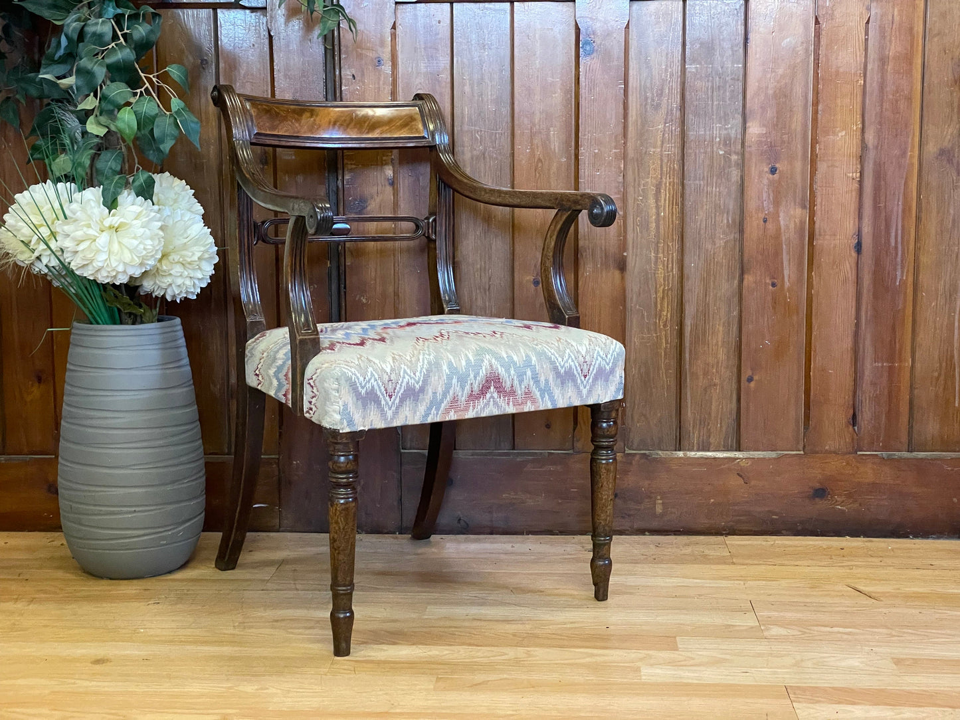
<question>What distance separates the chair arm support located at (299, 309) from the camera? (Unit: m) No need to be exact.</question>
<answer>2.1 metres</answer>
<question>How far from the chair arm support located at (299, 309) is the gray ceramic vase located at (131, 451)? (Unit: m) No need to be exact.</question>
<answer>0.5 metres</answer>
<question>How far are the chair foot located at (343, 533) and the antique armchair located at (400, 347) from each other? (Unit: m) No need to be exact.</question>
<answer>0.3 metres</answer>
